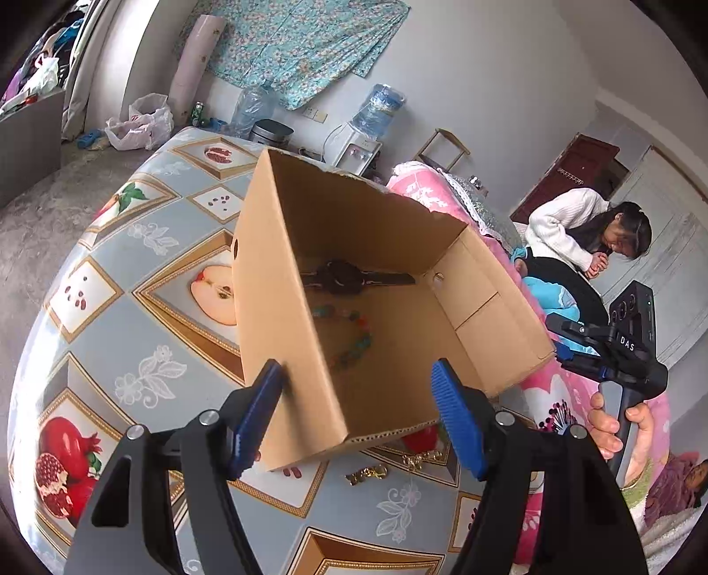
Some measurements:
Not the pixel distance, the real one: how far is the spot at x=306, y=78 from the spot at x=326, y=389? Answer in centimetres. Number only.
204.3
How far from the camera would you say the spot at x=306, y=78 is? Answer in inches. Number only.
55.3
